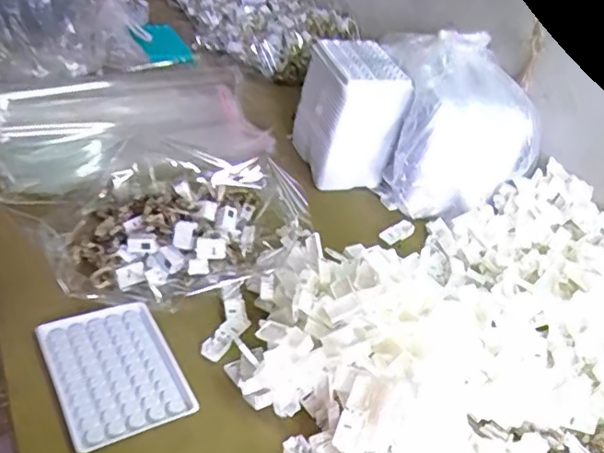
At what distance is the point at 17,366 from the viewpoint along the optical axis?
0.462m

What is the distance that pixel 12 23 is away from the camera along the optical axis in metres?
0.802

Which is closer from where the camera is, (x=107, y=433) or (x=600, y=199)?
(x=107, y=433)

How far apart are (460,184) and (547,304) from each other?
0.196m

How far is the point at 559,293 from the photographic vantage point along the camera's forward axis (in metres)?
0.622

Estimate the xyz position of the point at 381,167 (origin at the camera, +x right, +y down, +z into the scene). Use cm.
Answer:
(10.6, -7.9, 77.0)

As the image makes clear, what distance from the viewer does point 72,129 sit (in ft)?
2.383

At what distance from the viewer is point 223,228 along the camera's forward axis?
0.589 metres

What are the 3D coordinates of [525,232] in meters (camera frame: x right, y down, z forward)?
(0.270, 0.007, 0.699)

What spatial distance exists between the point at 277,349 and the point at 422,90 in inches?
14.76

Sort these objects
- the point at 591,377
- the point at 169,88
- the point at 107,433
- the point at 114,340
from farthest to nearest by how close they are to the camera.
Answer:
the point at 169,88
the point at 591,377
the point at 114,340
the point at 107,433

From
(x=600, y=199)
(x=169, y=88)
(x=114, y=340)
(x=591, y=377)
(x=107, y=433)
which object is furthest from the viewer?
(x=169, y=88)

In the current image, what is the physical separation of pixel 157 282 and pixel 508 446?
0.326 m

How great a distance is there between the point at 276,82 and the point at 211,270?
0.520m

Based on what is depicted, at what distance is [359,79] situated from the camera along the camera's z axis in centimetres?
68.0

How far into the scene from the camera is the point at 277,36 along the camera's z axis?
3.162ft

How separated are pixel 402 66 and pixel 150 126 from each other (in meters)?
0.355

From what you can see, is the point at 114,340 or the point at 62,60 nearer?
the point at 114,340

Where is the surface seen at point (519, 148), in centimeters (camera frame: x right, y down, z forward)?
(27.0, -9.7, 71.7)

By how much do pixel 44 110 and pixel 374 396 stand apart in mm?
565

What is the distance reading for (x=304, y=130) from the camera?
805mm

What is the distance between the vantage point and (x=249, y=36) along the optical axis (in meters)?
0.960
